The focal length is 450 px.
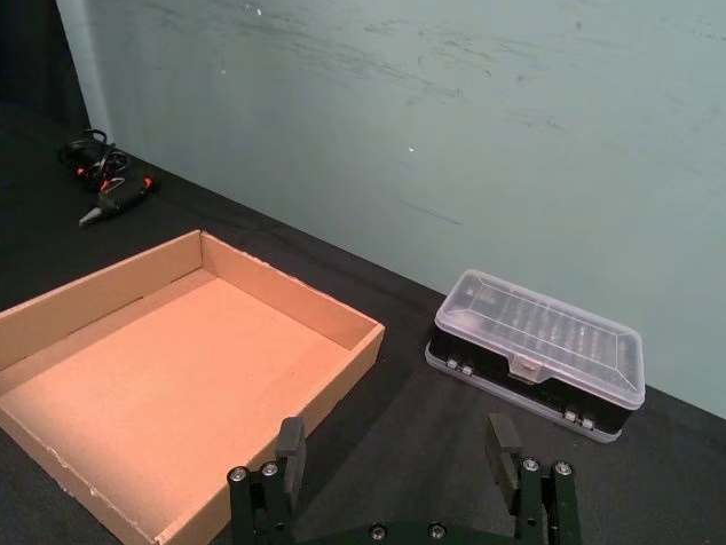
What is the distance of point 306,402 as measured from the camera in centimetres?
26.9

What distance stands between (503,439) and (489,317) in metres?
0.216

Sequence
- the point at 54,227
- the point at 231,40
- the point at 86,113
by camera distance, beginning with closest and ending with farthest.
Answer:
the point at 54,227, the point at 231,40, the point at 86,113

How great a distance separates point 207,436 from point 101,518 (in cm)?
6.9

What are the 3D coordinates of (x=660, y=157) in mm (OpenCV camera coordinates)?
(354, -137, 534)

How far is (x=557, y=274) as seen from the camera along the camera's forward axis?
661mm

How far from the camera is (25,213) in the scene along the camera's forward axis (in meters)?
0.460

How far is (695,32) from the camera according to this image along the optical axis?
0.472 meters

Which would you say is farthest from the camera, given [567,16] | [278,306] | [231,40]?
[231,40]

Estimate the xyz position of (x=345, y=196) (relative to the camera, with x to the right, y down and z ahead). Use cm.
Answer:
(-3.1, -13.5, 79.9)

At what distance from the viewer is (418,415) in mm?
327

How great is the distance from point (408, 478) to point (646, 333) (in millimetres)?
510

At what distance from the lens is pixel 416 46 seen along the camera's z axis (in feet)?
2.065

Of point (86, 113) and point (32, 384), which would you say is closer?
point (32, 384)

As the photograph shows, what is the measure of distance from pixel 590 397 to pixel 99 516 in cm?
31.3

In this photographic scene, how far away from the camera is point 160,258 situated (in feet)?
1.255

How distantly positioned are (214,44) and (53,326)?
0.673 meters

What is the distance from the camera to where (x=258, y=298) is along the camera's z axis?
0.404 metres

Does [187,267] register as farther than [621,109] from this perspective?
No

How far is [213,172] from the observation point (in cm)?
95.7

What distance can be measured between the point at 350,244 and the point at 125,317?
51.8 centimetres

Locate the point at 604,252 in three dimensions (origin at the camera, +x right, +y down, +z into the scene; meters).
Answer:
(0.329, -0.027, 0.613)

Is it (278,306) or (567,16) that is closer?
(278,306)
